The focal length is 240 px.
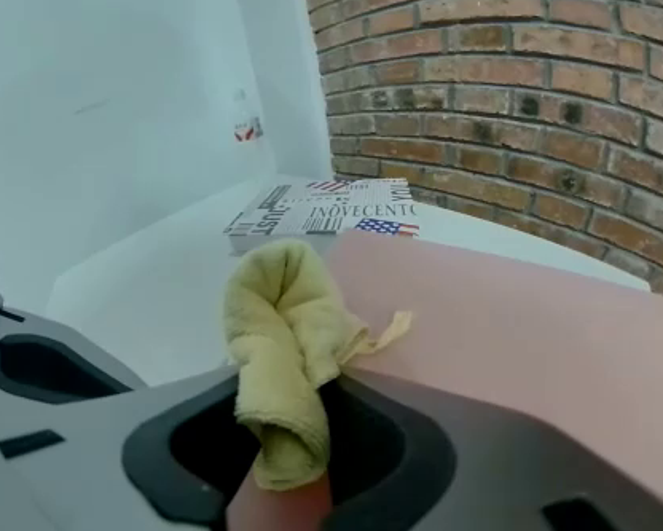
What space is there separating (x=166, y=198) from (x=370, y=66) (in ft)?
1.944

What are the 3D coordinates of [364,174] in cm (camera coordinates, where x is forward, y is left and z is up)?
(66.7, -9.8, 25.7)

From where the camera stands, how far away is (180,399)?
0.063m

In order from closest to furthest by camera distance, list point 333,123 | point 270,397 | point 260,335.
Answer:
point 270,397 → point 260,335 → point 333,123

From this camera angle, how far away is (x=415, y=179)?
57.3cm

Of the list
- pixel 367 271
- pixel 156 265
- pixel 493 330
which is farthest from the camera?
pixel 156 265

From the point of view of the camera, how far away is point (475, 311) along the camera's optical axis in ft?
0.495

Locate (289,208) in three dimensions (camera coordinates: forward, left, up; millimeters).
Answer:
(341, 60, 84)

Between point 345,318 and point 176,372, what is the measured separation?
0.606ft

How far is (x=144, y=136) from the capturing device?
413 millimetres

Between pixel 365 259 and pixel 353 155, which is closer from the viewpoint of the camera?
pixel 365 259

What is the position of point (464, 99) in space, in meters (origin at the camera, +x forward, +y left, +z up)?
(0.397, -0.273, 0.316)

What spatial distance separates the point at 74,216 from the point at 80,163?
0.127 metres

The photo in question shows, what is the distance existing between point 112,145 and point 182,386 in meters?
0.620

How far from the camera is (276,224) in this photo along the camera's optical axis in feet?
1.006

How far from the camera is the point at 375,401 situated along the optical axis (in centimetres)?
7.3

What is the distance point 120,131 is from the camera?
37.4 cm

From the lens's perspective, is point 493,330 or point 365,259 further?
point 365,259

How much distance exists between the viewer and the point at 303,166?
2.189 feet

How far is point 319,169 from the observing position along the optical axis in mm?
709

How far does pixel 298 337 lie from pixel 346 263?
4.35 inches

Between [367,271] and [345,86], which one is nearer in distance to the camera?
[367,271]

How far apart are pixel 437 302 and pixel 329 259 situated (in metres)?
0.092
